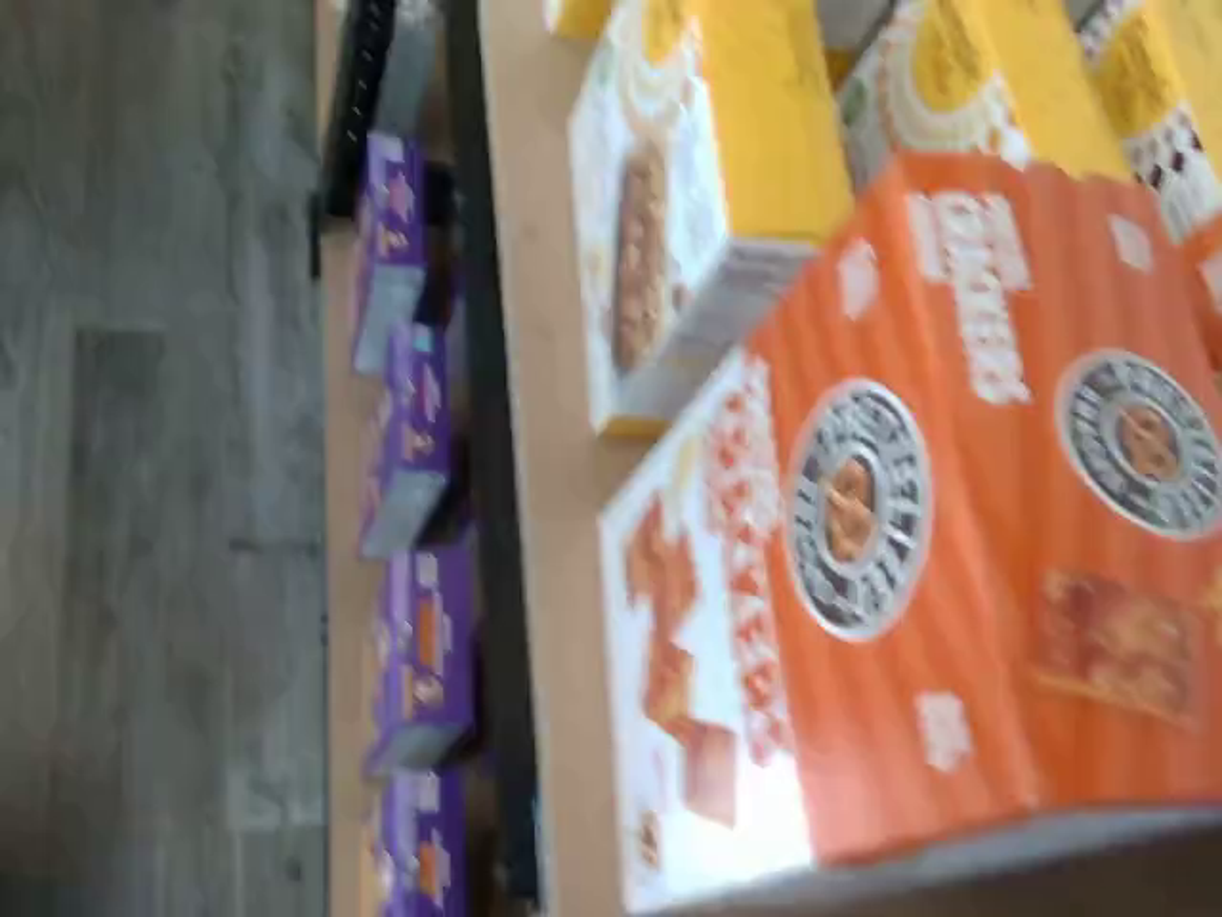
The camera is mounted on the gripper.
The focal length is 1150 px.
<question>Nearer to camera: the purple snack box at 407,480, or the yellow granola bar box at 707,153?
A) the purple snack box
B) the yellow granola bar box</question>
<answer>B)</answer>
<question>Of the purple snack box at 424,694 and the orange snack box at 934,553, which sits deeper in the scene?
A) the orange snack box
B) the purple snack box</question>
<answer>B)</answer>
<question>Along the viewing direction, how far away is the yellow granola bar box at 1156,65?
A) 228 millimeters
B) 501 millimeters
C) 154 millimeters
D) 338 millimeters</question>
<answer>D)</answer>
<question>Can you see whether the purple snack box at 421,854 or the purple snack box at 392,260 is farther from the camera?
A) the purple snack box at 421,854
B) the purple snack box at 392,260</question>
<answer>B)</answer>
